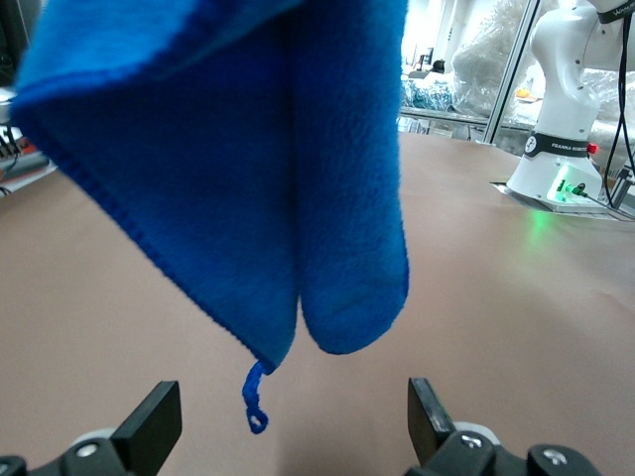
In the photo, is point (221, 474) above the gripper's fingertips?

No

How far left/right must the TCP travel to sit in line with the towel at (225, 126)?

Left 2.0 centimetres

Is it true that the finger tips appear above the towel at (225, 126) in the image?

No

